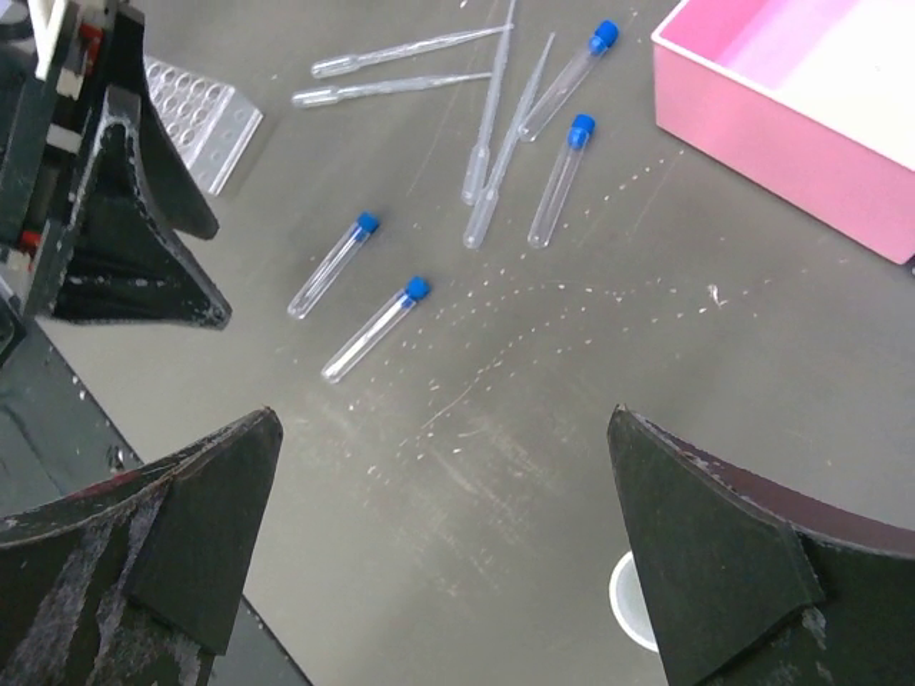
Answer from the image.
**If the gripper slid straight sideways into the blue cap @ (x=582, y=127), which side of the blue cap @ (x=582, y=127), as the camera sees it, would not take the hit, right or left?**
right

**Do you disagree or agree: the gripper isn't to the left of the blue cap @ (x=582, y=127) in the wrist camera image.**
disagree

